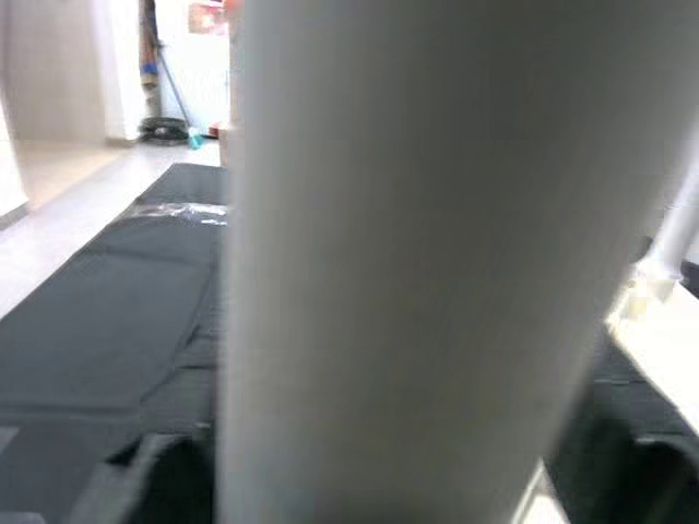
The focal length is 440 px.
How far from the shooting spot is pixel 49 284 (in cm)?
41.6

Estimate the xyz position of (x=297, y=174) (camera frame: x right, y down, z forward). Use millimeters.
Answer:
(-6, -9, 48)

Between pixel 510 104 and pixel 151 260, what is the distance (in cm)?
49.5

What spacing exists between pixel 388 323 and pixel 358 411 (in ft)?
0.046

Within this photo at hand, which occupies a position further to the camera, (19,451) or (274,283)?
(19,451)

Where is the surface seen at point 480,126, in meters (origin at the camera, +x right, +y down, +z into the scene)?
(0.012, -0.012, 0.042)

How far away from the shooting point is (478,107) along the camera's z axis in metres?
0.041

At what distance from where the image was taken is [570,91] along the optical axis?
0.041 meters

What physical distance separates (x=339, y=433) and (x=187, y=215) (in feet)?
1.934

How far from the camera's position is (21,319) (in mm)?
367

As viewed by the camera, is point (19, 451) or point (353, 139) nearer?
point (353, 139)

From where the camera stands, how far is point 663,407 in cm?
6.5

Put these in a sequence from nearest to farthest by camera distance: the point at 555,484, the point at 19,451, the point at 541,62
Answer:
1. the point at 541,62
2. the point at 555,484
3. the point at 19,451

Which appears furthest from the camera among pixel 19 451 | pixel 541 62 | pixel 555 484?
pixel 19 451

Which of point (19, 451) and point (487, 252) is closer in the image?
point (487, 252)

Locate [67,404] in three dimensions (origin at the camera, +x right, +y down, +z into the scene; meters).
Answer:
(-0.191, 0.099, 0.296)

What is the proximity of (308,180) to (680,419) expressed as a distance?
0.063 meters

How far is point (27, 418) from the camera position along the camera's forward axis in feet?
0.928

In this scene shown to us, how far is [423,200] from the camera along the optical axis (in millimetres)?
45

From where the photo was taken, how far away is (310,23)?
1.71 inches

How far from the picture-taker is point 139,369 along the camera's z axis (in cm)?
33.3

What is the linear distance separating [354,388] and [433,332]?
1.3 cm
